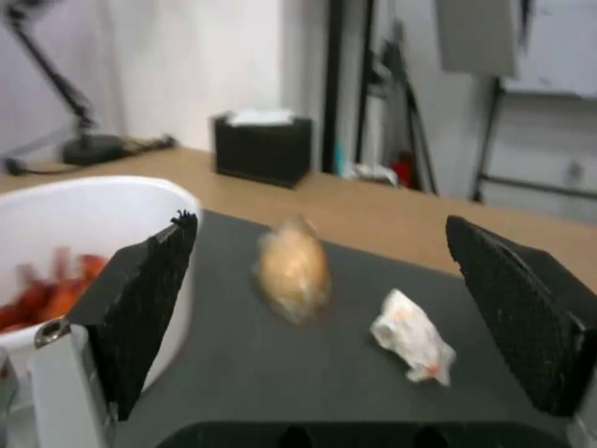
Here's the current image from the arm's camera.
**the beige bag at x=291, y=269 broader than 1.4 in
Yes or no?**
Yes

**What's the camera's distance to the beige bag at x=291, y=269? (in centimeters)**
Approx. 34.3 cm

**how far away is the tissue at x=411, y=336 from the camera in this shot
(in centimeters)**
Approx. 28.1 cm

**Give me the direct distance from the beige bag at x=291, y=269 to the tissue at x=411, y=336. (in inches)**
Approx. 5.3 in

